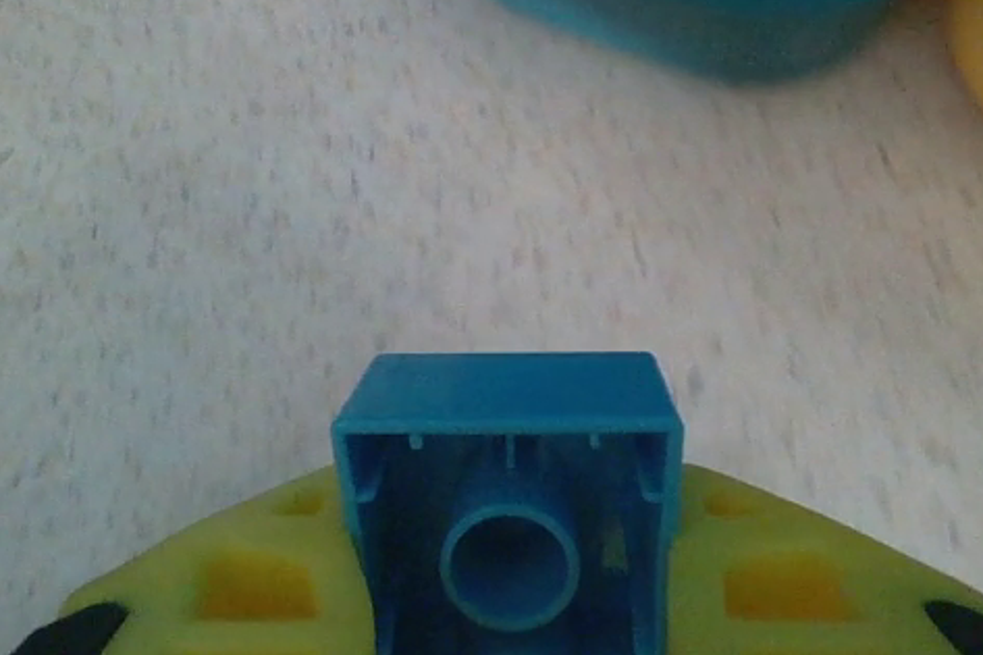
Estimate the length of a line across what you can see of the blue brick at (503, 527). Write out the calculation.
Physical span ~ 2.8 cm
Opposite edges: (350, 527), (674, 527)
Span in the image = 674 - 350 = 324 px
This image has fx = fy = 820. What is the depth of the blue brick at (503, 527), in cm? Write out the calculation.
Depth = focal length * physical span / span in the image = 820 * 2.8 / 324 = 7.1 cm
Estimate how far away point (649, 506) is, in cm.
7.3
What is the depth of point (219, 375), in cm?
26.1
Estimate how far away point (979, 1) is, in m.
0.190
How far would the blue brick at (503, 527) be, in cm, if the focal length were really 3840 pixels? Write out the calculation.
Depth = focal length * physical span / span in the image = 3840 * 2.8 / 324 = 33.2 cm
